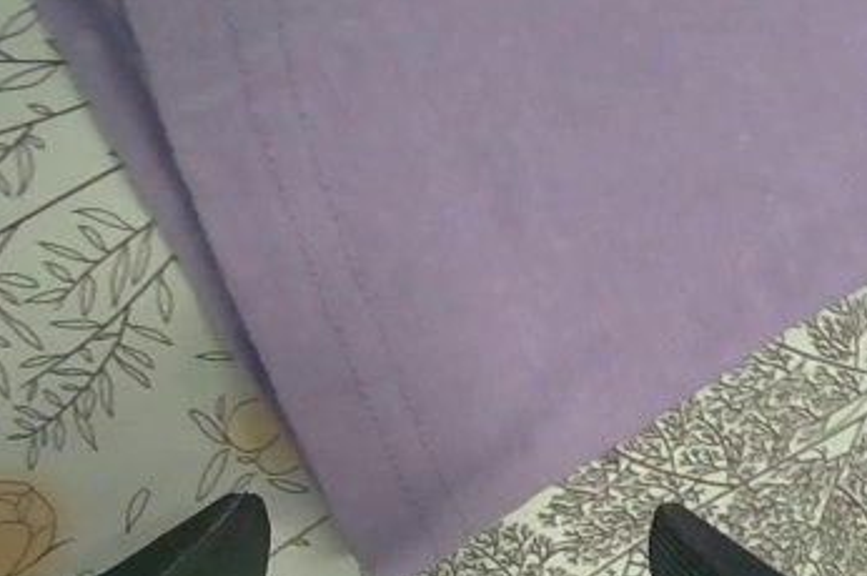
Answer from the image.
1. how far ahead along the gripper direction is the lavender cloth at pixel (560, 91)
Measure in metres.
0.062 m forward.
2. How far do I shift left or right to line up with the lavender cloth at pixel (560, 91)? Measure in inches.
About 0.7 in to the right.
